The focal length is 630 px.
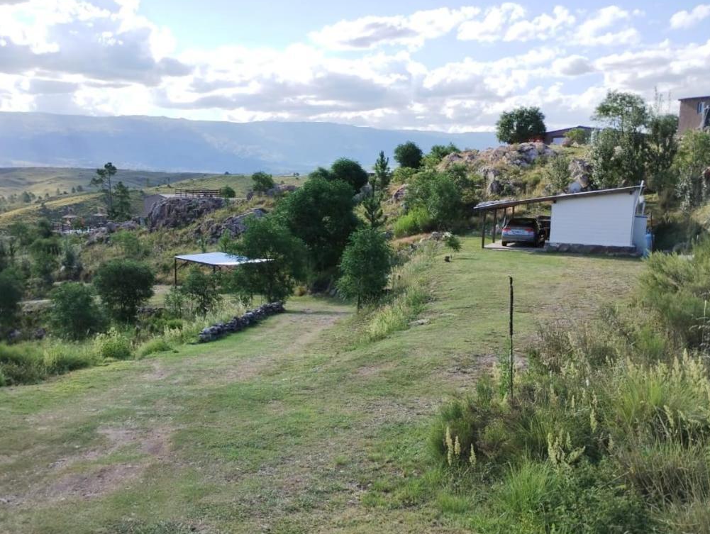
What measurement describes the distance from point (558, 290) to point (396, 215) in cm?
2683

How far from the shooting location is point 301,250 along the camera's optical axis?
26.0 meters

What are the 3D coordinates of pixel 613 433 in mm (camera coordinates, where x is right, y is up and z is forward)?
(2217, -1438, 5534)

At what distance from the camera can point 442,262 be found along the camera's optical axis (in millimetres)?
23280

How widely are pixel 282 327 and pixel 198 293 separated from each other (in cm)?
904

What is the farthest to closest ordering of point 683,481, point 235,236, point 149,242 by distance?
point 149,242, point 235,236, point 683,481

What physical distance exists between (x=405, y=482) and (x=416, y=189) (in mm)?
32714

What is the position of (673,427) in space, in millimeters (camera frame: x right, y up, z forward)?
(2686, -1359, 5467)

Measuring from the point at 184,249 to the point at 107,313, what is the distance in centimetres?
2744

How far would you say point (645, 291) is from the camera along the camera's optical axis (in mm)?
11355

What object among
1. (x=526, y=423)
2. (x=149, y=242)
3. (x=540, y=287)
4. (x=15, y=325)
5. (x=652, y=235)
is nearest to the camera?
(x=526, y=423)

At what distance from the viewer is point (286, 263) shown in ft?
82.9

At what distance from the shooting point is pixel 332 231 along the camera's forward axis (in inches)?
1257

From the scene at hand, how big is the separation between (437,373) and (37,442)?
531cm

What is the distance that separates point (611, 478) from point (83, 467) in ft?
16.4

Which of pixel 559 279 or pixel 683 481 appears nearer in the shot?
pixel 683 481

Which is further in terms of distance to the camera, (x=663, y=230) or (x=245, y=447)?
(x=663, y=230)

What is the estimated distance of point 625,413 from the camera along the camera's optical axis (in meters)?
5.79

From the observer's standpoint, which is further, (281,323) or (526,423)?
(281,323)

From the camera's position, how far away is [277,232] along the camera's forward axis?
2520cm

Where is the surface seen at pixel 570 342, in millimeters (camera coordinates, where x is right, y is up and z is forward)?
(2661, -944, 7961)

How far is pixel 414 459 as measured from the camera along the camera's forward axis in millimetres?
6223

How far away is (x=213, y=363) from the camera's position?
12322mm
